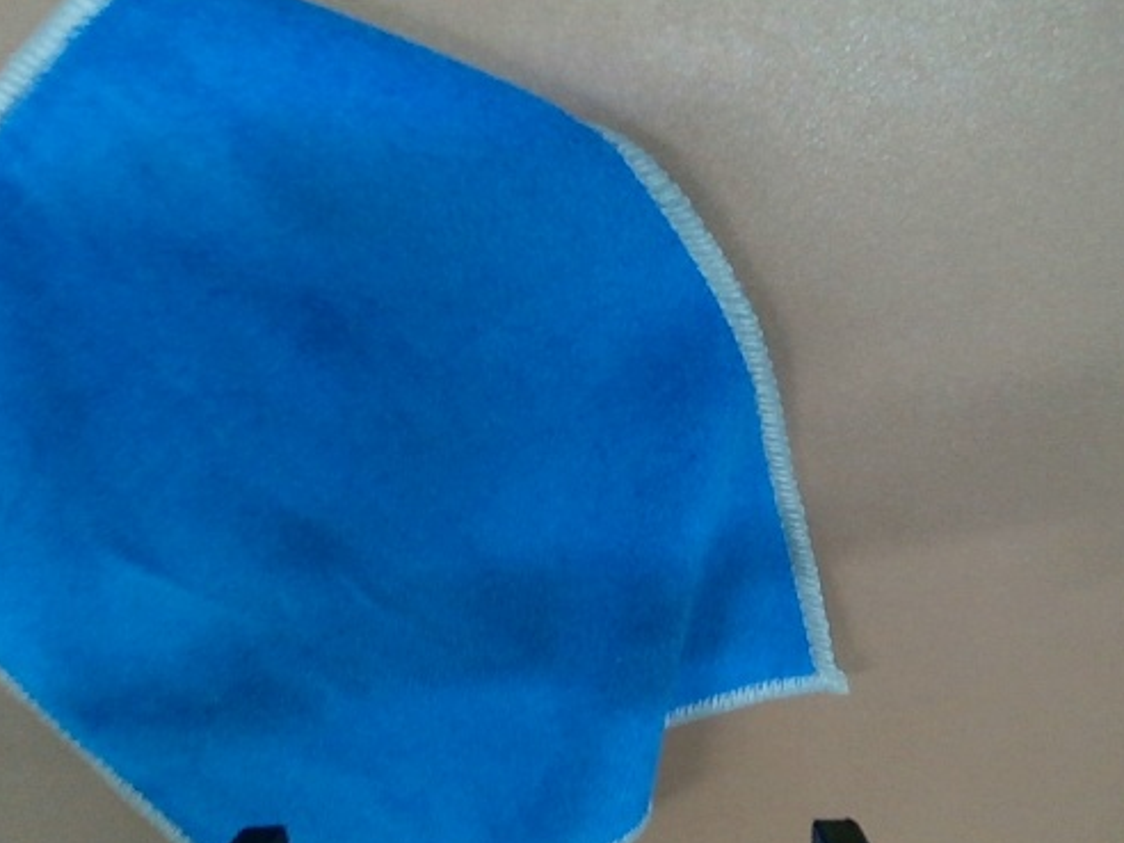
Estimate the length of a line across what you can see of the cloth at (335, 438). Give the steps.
Physical size: about 23.0 cm
Edges: (4, 74), (650, 784)
Apparent size = sqrt((650 - 4)^2 + (784 - 74)^2) = 960 px
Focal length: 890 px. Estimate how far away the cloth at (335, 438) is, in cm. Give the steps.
Depth = focal length * physical size / apparent size = 890 * 23.0 / 960 = 21.3 cm
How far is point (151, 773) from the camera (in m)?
0.268
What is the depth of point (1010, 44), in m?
0.186
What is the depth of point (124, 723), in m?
0.261
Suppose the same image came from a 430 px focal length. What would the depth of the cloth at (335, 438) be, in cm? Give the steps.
Depth = focal length * physical size / apparent size = 430 * 23.0 / 960 = 10.3 cm
